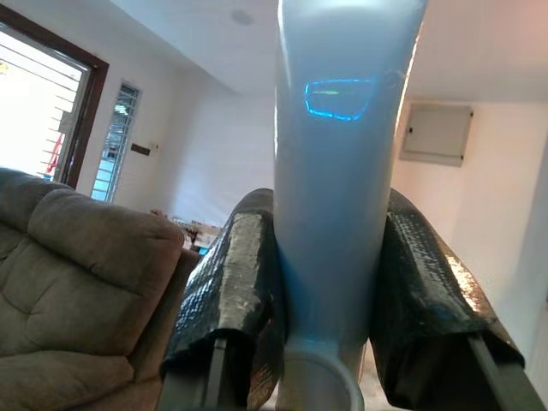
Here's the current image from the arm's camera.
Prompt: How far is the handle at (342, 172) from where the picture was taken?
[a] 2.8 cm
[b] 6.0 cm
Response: b

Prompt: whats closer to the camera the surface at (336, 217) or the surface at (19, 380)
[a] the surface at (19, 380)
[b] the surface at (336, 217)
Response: b

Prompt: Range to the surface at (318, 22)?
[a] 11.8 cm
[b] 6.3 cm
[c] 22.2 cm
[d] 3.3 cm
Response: b

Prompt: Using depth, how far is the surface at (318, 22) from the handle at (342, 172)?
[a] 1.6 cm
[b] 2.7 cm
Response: b

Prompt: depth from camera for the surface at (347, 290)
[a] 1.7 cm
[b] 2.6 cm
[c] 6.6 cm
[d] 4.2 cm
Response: c

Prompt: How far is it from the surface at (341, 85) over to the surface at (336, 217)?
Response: 2.3 cm

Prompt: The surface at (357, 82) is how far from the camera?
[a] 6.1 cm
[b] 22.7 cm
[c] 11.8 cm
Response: a

